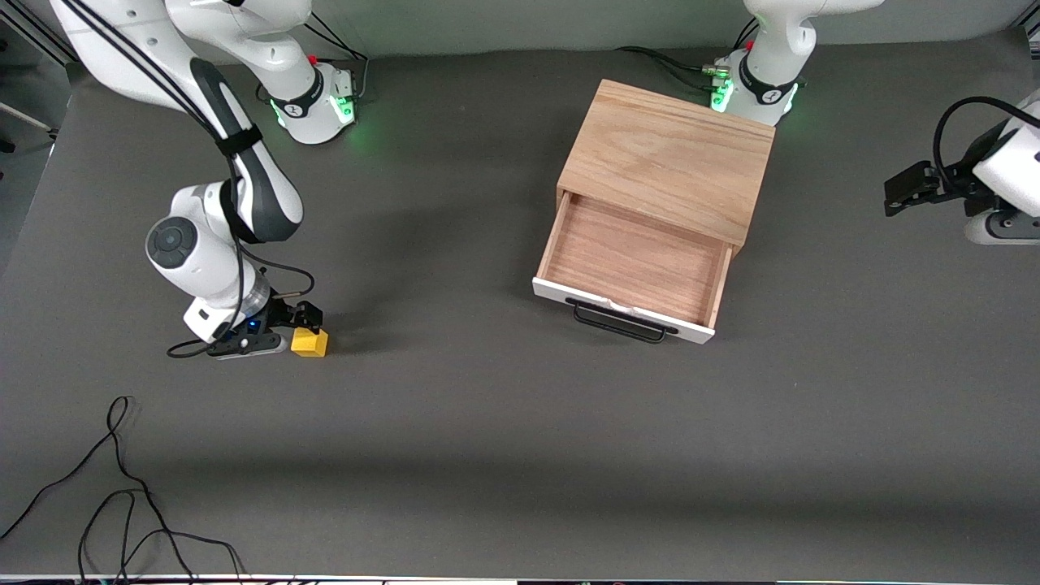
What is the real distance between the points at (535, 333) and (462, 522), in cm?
38.1
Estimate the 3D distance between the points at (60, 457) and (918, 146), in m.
1.92
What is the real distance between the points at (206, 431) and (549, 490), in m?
0.67
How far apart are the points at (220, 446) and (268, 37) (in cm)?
80.4
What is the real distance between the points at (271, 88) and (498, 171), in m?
0.50
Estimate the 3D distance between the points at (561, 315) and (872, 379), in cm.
60.6
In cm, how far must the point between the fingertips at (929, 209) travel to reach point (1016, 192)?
21.1
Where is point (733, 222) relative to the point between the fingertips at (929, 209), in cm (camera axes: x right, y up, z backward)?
-11.9, 2.2, -28.4
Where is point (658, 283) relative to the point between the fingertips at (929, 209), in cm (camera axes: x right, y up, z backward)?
-23.2, -8.3, -34.7
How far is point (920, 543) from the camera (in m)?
0.92
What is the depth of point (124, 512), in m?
0.95
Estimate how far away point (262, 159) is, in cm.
73.3
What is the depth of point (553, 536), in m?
0.95
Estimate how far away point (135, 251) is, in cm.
118.9
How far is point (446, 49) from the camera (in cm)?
134.4
